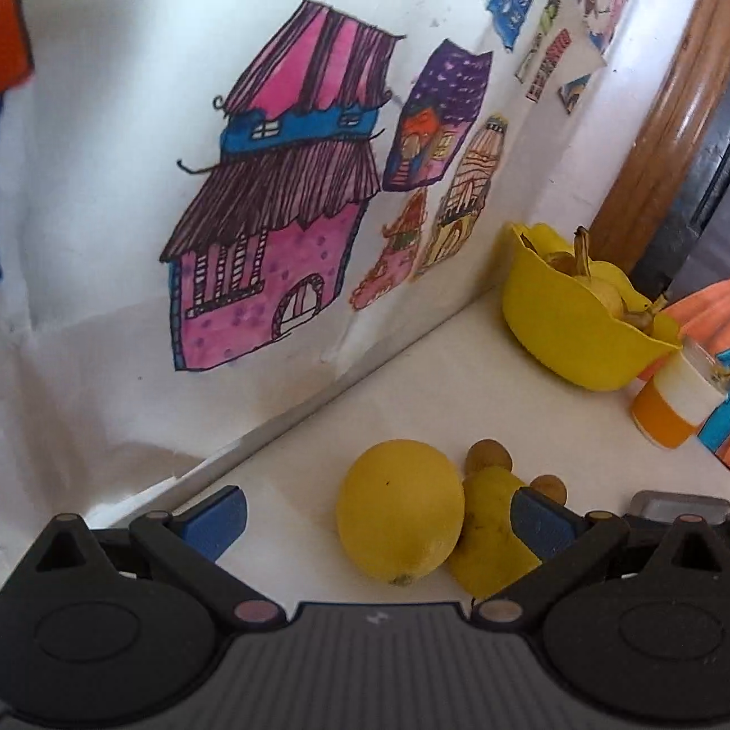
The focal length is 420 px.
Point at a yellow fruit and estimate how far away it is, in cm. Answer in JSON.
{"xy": [401, 505], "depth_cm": 15.0}
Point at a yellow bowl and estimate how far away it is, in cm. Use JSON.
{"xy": [560, 323], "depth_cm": 32.6}
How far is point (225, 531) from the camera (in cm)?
11.9
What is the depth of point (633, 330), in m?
0.284
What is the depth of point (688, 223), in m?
0.508
